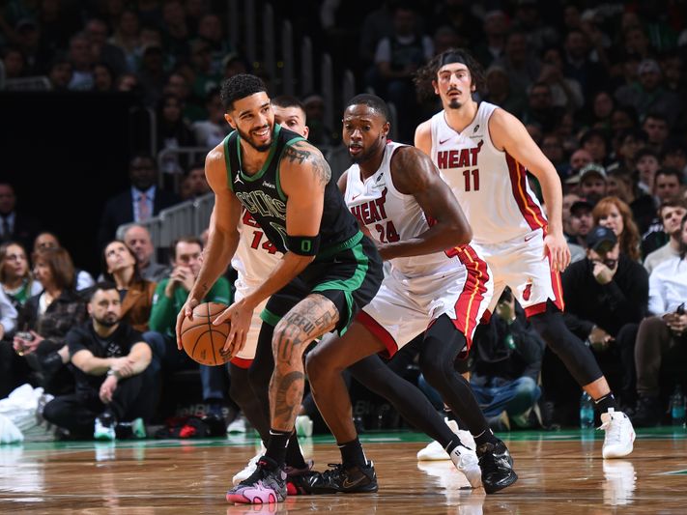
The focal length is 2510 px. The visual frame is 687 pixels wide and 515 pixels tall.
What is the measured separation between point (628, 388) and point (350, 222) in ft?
25.3

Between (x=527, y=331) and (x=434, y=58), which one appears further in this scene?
(x=527, y=331)

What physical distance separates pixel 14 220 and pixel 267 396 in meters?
12.7

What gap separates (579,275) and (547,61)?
25.4ft

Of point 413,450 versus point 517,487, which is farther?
point 413,450

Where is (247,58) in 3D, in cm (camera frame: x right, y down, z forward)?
(-109, -226, 2847)

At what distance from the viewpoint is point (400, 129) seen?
2461 cm

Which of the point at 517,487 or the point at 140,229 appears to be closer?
the point at 517,487

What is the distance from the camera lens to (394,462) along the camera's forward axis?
12.7m

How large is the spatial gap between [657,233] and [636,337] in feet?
6.38

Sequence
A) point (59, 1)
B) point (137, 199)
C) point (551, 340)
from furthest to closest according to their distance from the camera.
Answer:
point (59, 1) → point (137, 199) → point (551, 340)

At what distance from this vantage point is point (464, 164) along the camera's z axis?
12.8m

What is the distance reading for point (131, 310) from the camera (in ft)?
61.9

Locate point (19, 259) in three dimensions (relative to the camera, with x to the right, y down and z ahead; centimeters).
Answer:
(-259, 2, 2007)

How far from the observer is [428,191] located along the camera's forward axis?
1031 cm

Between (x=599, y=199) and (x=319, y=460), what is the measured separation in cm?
659

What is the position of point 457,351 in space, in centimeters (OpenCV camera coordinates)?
(48, 39, 1049)

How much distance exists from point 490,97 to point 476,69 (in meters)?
11.2

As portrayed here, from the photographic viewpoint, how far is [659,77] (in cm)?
2386

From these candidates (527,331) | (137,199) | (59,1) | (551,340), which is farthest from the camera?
(59,1)

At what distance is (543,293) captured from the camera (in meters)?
12.7

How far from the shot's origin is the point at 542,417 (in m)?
17.4

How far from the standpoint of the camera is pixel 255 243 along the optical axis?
461 inches
